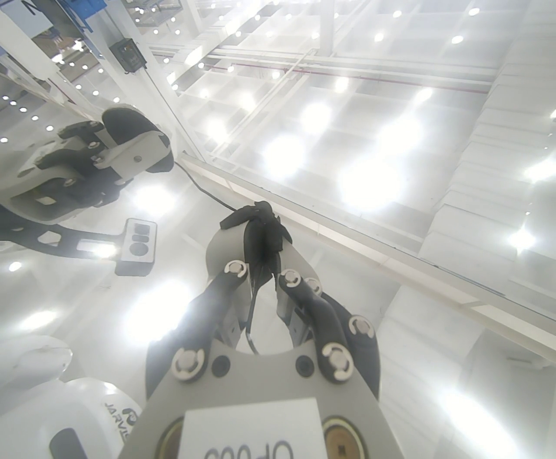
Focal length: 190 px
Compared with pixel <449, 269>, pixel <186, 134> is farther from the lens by 5 ft.
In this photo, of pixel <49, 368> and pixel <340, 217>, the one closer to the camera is pixel <49, 368>.
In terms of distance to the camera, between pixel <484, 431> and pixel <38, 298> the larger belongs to pixel <38, 298>.
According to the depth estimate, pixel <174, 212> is 17 ft from the camera.
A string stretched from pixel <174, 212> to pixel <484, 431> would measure 24 ft.
